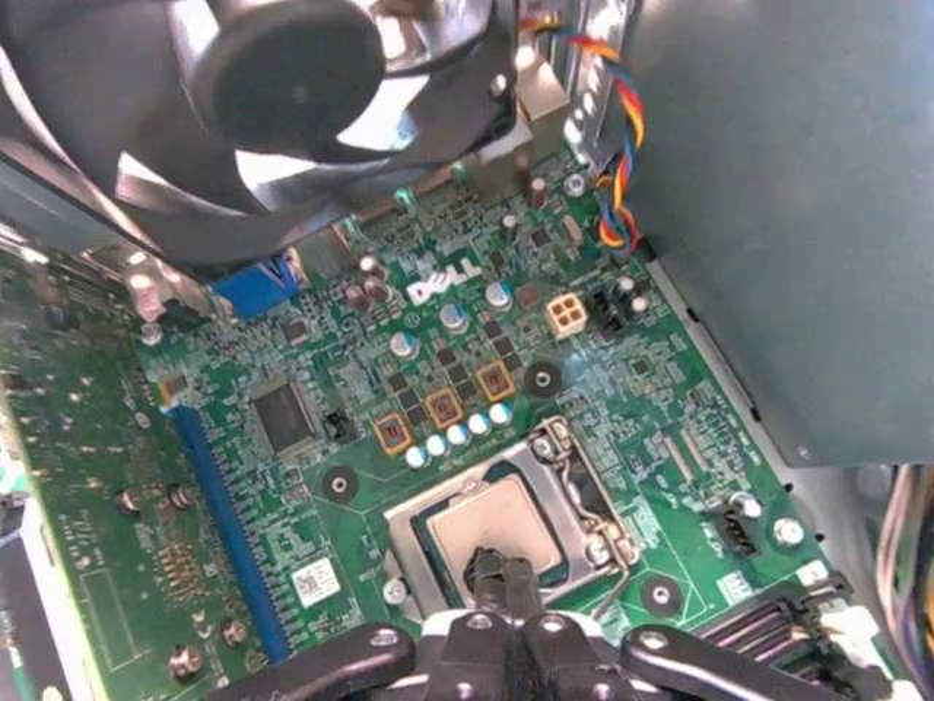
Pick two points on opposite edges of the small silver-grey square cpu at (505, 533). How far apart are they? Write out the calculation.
Physical span ≈ 3.3 cm
Edges: (446, 566), (540, 515)
Span in the image = √((540 − 446)² + (566 − 515)²) = 107 px
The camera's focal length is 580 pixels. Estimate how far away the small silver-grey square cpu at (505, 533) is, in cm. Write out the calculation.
Depth = focal length × physical span / span in the image = 580 × 3.3 / 107 = 17.9 cm
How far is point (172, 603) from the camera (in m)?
0.144
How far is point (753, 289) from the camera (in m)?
0.161
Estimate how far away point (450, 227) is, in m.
0.209
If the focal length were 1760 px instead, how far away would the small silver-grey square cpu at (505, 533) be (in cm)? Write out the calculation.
Depth = focal length × physical span / span in the image = 1760 × 3.3 / 107 = 54.3 cm
